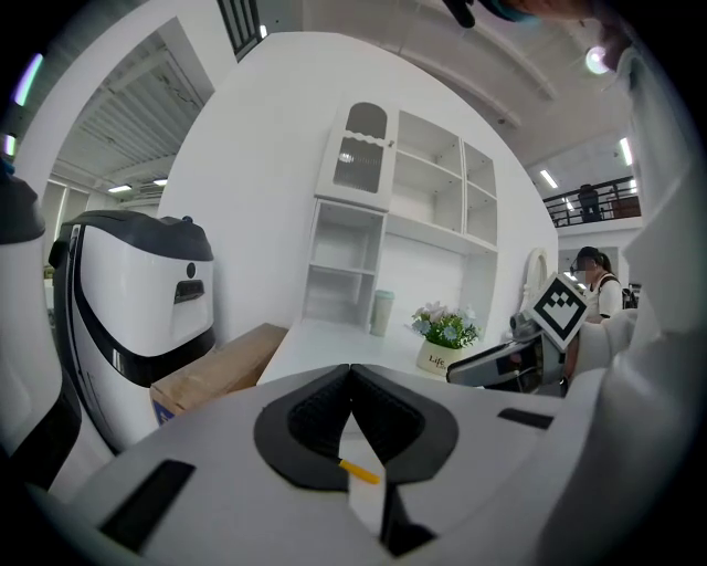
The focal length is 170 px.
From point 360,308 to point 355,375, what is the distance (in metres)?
0.689

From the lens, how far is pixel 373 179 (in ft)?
2.000

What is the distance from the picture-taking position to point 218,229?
752 millimetres

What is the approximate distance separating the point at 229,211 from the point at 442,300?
1.357 metres

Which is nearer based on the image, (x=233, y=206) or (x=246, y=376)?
(x=246, y=376)

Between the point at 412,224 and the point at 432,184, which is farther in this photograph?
the point at 432,184

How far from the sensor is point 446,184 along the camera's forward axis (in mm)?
768

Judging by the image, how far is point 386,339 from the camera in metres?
0.633

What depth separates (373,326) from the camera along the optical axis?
67.2 centimetres

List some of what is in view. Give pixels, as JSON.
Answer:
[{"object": "screwdriver", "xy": [359, 470]}]

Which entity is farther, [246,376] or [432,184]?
[432,184]

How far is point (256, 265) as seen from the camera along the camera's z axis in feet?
2.604

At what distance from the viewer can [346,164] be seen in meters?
0.592

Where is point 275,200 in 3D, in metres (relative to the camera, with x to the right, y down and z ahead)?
(-0.398, -0.440, 0.784)

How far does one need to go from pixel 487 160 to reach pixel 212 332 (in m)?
1.856

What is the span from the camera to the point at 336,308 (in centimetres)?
87.0

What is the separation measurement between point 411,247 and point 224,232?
3.430 ft

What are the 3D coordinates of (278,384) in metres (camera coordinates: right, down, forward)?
(-0.036, 0.050, 0.072)
